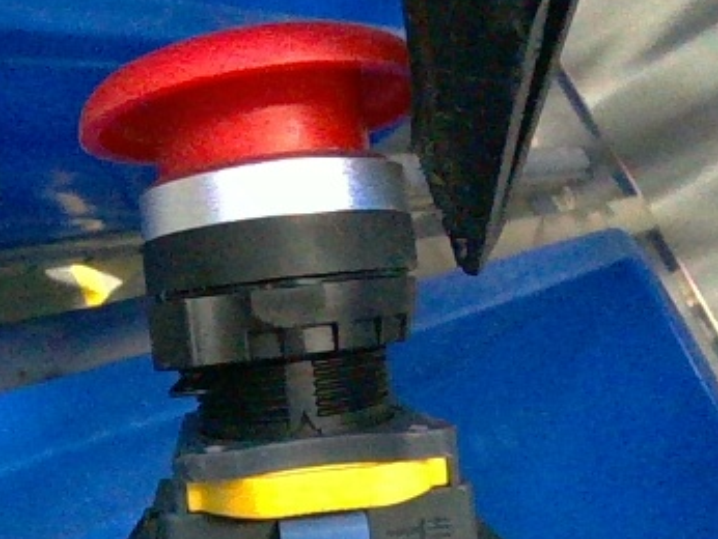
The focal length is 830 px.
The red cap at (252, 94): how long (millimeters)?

approx. 34 mm

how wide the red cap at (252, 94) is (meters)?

approx. 0.012 m

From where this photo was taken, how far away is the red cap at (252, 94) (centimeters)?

approx. 8.0 cm

